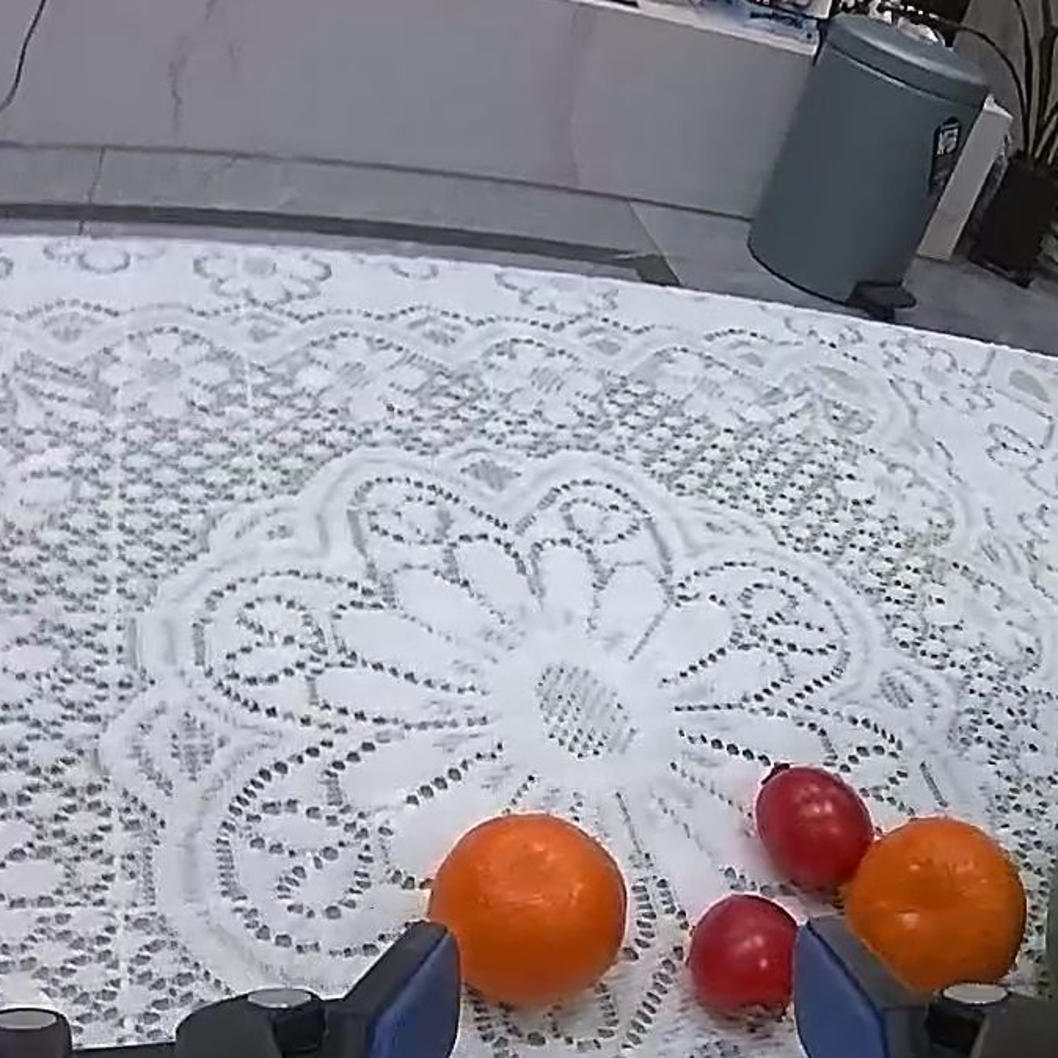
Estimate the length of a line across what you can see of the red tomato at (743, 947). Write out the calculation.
Real size ~ 2.8 cm
Endpoints: (743, 895), (743, 1010)
Size in pixels = 1010 - 895 = 115 px
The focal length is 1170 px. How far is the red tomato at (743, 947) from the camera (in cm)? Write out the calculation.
Distance = focal length * real size / size in pixels = 1170 * 2.8 / 115 = 28.5 cm
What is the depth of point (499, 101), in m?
1.56
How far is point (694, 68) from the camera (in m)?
1.60
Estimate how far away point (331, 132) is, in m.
1.53
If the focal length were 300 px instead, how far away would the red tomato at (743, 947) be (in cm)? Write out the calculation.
Distance = focal length * real size / size in pixels = 300 * 2.8 / 115 = 7.3 cm
